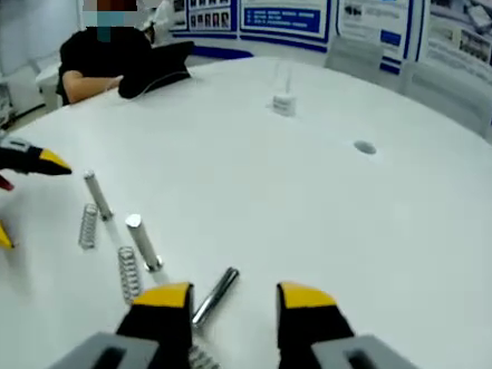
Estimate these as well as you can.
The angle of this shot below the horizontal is 40°.
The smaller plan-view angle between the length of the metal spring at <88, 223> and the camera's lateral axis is 71°.
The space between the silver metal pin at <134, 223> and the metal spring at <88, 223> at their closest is 6.3 cm.
